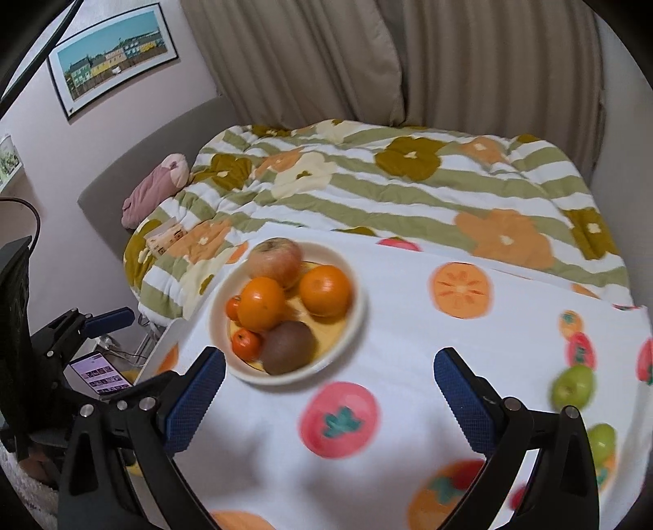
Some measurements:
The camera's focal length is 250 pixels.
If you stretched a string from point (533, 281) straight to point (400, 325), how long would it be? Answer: Best guess: 202 mm.
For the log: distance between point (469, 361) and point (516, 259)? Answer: Straight line: 398 mm.
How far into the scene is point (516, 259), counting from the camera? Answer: 461 mm from the camera.
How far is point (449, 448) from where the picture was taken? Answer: Approximately 175 mm.
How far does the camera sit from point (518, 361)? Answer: 202 mm from the camera.
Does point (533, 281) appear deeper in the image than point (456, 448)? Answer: Yep
